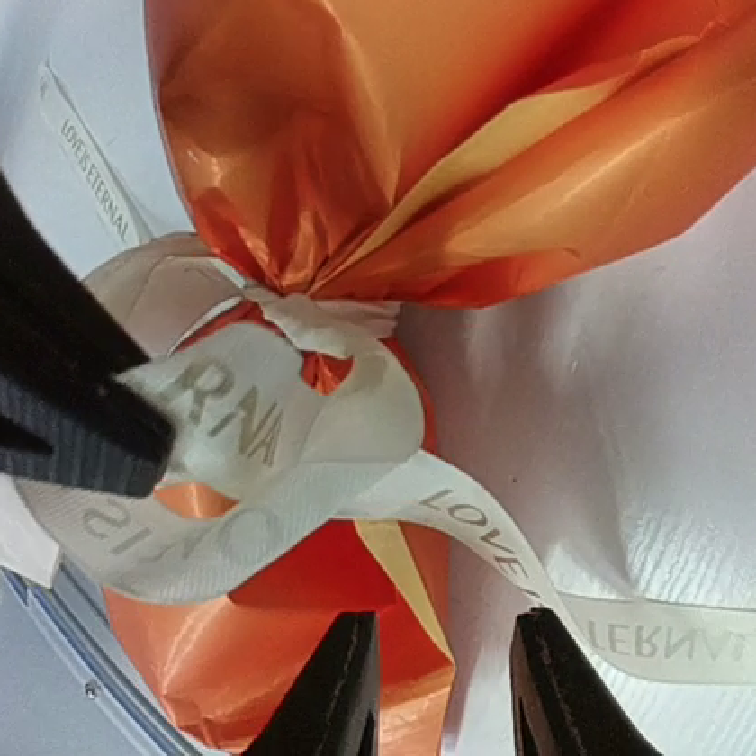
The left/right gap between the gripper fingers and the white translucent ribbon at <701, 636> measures 2.7 in right.
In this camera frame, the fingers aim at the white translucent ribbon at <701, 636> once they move down.
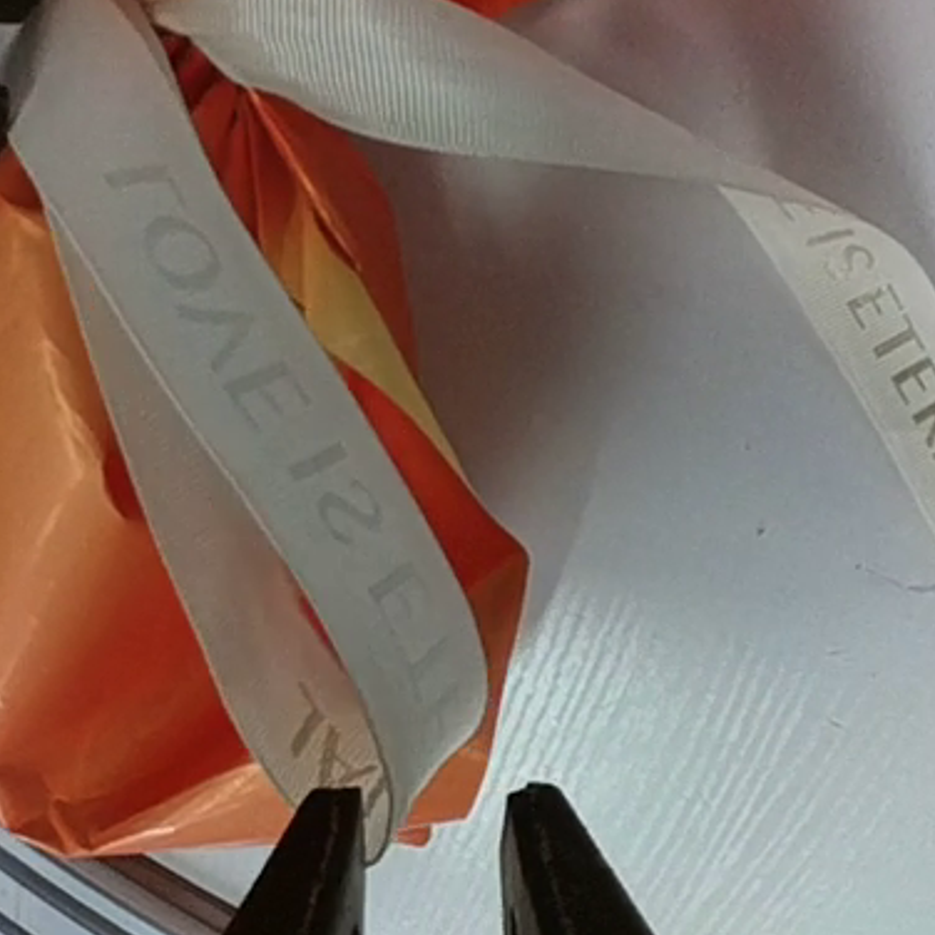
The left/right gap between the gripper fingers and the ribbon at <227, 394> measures 1.0 in left.
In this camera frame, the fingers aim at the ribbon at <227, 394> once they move up.
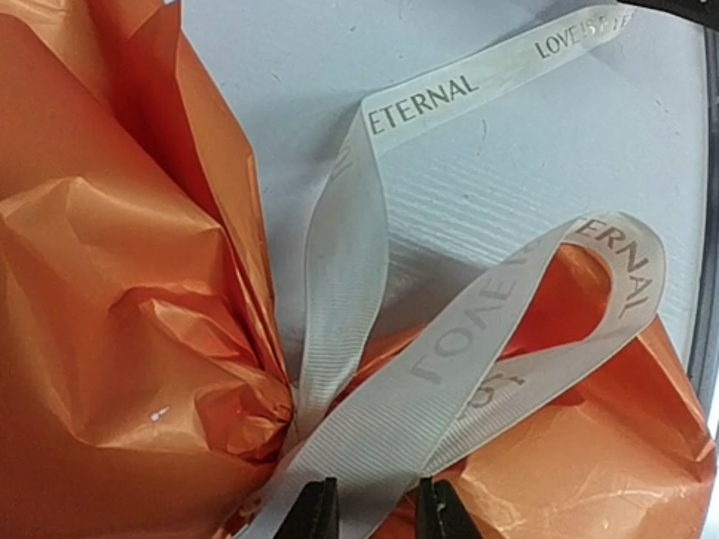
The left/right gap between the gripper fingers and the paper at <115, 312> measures 1.9 in left.
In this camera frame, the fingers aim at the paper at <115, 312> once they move up.
